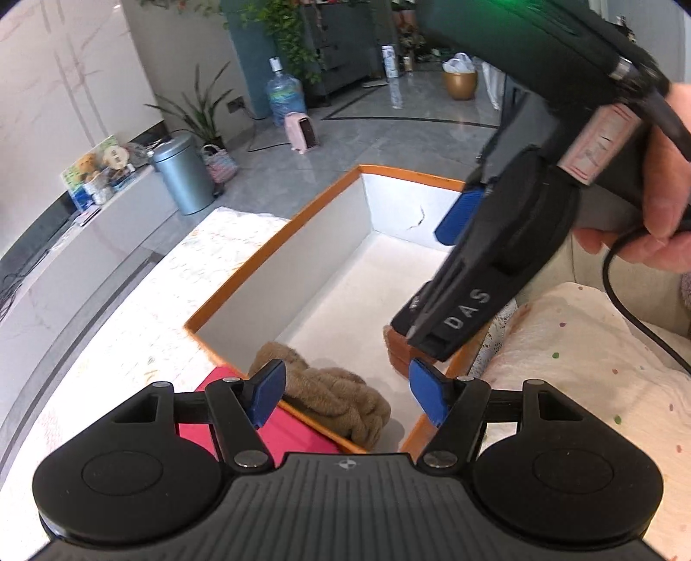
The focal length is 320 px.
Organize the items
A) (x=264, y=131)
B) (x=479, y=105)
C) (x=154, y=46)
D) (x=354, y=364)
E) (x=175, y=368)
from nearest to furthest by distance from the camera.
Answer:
(x=354, y=364) → (x=175, y=368) → (x=154, y=46) → (x=479, y=105) → (x=264, y=131)

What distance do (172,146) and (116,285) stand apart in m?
0.73

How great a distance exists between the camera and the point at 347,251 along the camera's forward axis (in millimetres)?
413

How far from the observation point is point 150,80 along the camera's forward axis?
4.439 ft

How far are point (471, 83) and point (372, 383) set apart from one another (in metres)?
2.37

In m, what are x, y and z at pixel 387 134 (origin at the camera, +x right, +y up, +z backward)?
(0.237, 0.912, -1.739)

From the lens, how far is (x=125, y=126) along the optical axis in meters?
1.34

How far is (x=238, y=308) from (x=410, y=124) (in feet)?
6.21

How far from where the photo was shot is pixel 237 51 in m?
1.76

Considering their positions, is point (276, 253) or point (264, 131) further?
point (264, 131)

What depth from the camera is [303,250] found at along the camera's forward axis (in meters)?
0.35

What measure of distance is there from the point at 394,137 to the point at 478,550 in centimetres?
191.6

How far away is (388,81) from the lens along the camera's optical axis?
9.013 ft

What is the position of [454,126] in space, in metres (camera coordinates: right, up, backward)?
(0.643, 0.986, -1.694)

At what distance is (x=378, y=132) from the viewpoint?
1.79 m

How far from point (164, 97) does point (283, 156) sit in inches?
34.73

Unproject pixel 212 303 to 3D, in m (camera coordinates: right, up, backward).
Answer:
(-0.118, -0.012, -0.267)

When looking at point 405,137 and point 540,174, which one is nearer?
point 540,174

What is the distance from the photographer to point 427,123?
1.79 m

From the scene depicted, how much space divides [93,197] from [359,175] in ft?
5.36

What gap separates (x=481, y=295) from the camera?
0.381 feet

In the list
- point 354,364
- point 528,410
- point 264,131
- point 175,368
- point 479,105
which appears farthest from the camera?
point 264,131

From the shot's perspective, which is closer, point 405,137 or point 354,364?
point 354,364
